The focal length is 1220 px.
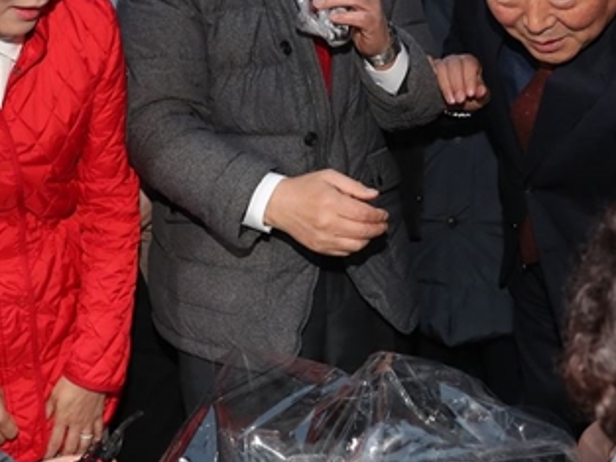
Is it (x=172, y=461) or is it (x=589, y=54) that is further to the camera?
(x=589, y=54)

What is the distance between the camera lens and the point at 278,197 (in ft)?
7.97

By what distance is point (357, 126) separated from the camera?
2777mm

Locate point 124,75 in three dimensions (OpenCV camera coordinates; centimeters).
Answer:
(-40, -34, 268)

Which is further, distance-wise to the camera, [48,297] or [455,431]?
[48,297]

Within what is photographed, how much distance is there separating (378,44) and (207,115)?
41 cm

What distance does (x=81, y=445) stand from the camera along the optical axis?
2782 mm

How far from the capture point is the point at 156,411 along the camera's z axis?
358cm

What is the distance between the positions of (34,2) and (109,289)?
0.68 metres

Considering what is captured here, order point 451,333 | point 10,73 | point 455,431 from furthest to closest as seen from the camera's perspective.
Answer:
point 451,333 > point 10,73 > point 455,431

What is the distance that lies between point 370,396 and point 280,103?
3.05 ft

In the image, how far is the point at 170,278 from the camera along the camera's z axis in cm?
278

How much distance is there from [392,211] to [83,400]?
0.83 metres

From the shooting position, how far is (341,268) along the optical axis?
9.15 feet

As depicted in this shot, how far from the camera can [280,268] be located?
2693 millimetres

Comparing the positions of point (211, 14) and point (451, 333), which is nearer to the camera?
point (211, 14)

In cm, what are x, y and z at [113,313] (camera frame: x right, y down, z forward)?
(-43, 18, 274)

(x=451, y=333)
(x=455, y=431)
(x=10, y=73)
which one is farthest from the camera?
(x=451, y=333)

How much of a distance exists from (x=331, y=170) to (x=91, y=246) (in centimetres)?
61

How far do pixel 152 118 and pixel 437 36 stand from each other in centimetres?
119

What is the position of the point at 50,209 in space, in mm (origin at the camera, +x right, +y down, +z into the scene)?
(-555, -48, 2657)

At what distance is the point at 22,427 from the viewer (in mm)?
2720

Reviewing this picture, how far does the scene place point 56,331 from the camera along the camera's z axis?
2.73 m
